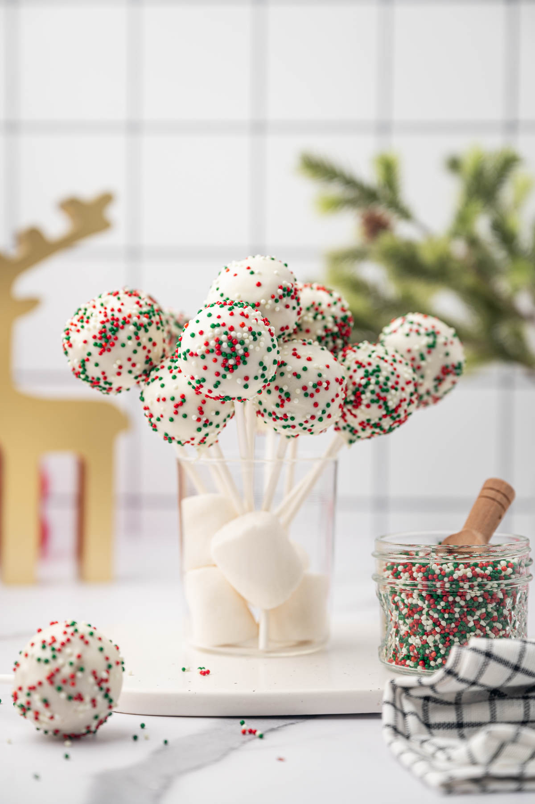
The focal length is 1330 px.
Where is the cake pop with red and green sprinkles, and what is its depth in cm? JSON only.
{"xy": [67, 678], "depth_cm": 45.9}
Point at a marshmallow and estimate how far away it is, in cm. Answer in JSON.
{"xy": [257, 559], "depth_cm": 53.4}
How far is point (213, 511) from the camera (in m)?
0.555
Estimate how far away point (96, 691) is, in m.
0.463
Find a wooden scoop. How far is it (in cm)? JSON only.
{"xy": [484, 514], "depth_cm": 53.8}
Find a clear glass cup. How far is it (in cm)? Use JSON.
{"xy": [256, 555], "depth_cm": 53.4}
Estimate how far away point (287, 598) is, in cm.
54.5
